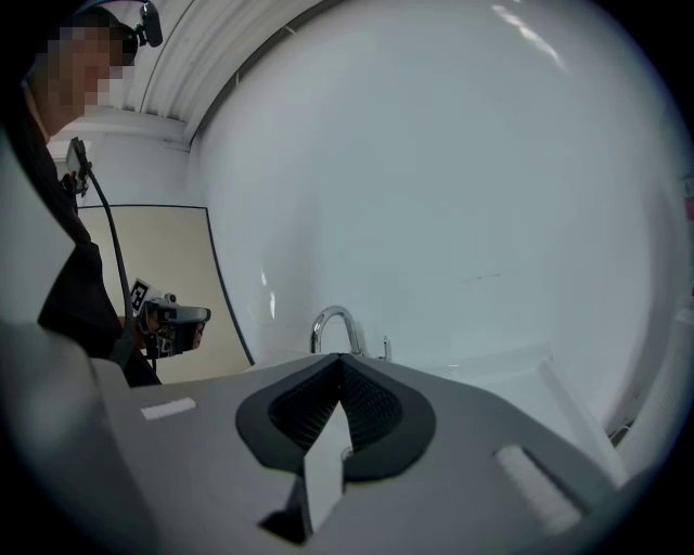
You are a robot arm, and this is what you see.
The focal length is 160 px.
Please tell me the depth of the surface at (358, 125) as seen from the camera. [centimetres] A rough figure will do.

39 centimetres

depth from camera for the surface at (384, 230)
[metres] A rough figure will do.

0.41 metres

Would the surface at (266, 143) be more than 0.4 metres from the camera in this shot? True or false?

True

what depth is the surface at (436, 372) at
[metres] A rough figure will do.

0.38 metres

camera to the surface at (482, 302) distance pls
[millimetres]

316 millimetres

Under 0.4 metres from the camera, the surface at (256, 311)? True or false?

False

